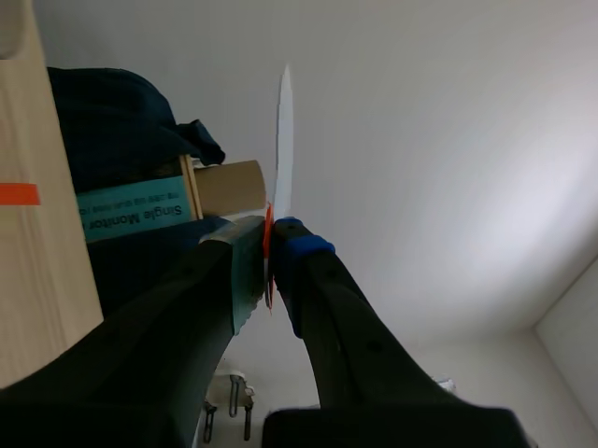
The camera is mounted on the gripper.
- Report the depth value at pixel 67,225.
(1) 154.4 cm (2) 76.4 cm (3) 18.7 cm (4) 37.8 cm
- (4)
- Does pixel 365,254 or pixel 358,340 sit farther from the camera?
(1) pixel 358,340 (2) pixel 365,254
- (2)
- What's the distance to pixel 381,308 from the camera position?
(1) 63.8 cm (2) 38.0 cm (3) 107.3 cm (4) 180.5 cm
- (4)
- What is the depth value of pixel 348,302?
(1) 7.9 cm (2) 1.3 cm (3) 2.4 cm (4) 4.3 cm
- (1)
